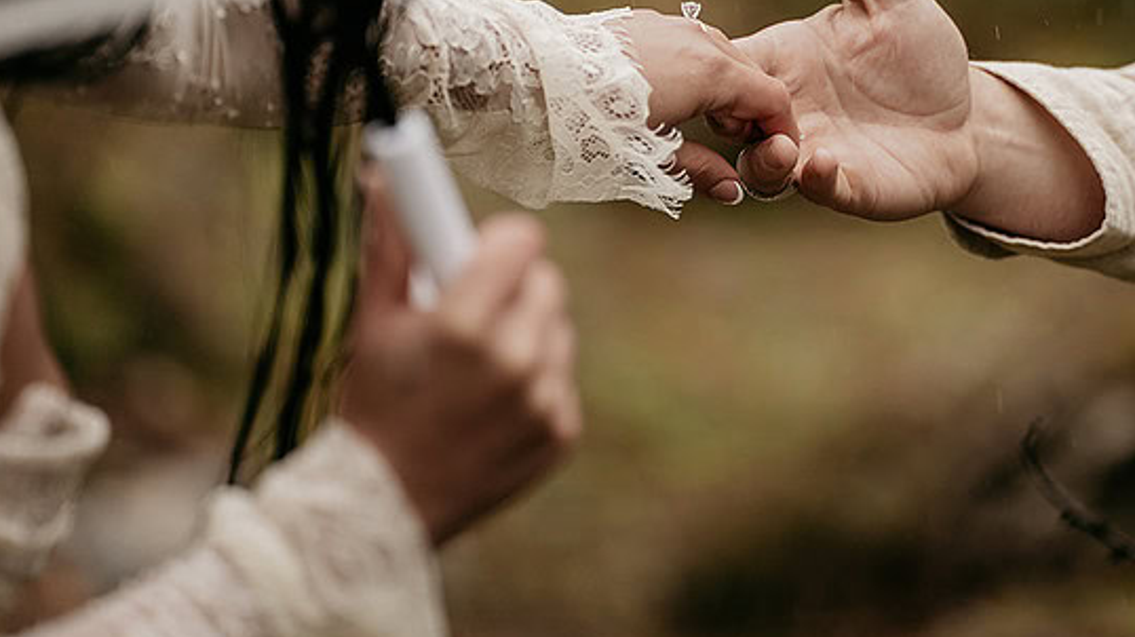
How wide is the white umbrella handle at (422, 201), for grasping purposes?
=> about 0.021 m
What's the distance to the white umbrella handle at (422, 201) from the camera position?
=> about 1.086 m
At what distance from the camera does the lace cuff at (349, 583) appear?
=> about 1.090 m
